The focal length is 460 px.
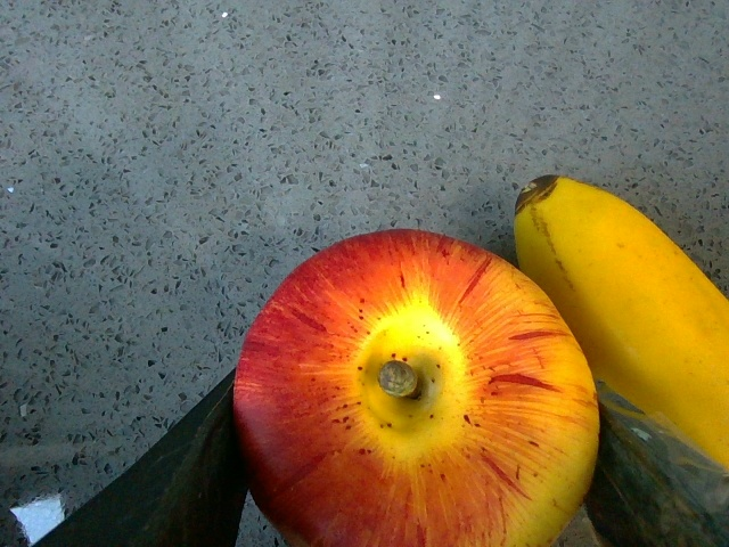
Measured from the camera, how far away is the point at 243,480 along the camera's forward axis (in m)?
0.09

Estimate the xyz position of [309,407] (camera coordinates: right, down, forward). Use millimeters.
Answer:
(-9, 21, 75)

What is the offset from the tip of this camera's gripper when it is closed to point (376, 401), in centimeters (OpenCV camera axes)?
(-0.7, -0.1, -2.5)

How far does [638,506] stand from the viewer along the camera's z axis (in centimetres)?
7.3

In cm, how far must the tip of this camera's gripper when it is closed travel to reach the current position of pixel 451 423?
2.8

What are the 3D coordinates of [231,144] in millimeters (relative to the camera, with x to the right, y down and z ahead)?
(-47, -48, 161)

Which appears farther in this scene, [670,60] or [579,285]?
[670,60]

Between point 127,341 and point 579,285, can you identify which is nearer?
point 579,285

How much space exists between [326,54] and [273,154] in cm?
4.9

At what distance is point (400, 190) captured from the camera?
15.5 centimetres

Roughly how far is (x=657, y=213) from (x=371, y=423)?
0.14 m

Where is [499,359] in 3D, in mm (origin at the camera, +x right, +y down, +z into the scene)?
(23, 13, 76)

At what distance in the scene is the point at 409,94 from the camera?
0.17 m

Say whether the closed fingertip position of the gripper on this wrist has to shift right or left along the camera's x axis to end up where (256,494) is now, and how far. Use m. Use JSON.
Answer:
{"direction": "left", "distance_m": 0.027}

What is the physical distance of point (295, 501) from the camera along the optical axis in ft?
0.23

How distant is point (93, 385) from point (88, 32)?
5.52 inches

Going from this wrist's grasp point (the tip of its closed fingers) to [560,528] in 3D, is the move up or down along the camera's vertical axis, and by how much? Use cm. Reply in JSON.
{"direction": "down", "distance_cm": 1.7}

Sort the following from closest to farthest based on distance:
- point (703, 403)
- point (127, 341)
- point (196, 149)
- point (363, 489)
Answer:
point (363, 489)
point (703, 403)
point (127, 341)
point (196, 149)

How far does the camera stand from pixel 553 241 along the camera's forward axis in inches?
4.66

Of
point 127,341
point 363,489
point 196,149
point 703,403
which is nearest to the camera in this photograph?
point 363,489

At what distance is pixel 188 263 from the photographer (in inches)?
5.73

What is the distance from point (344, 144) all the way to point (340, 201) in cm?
2.3

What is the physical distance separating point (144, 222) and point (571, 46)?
0.574 ft

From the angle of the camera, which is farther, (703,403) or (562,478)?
(703,403)

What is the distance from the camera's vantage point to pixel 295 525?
7.0 centimetres

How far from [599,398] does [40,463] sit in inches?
5.60

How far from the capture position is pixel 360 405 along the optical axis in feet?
0.25
